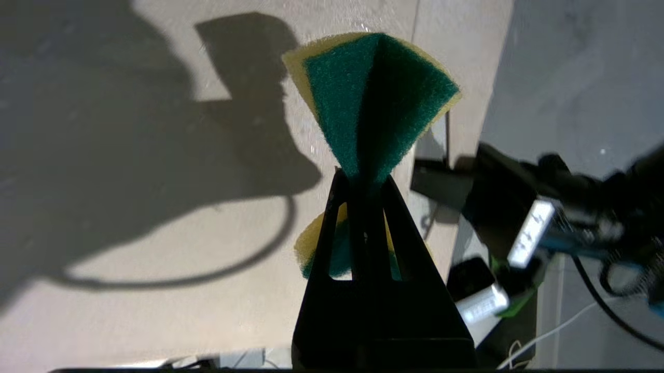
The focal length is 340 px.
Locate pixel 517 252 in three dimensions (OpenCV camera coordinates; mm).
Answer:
(116, 38, 211)

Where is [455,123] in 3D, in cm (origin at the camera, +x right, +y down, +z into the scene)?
(7.9, -4.4, 21.9)

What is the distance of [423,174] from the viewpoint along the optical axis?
226mm

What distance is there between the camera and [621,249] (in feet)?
0.737

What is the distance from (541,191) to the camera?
7.90 inches

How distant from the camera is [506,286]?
0.816 ft

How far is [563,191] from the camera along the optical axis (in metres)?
0.213

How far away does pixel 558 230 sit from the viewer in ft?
0.703

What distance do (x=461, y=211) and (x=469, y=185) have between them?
2.1 cm

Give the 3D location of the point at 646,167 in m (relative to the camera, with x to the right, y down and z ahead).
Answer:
(0.204, -0.016, 0.219)

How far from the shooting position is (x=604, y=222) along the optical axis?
0.219 m

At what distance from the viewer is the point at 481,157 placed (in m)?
0.230

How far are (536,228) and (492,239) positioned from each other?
0.093 ft

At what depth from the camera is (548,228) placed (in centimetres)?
21.0
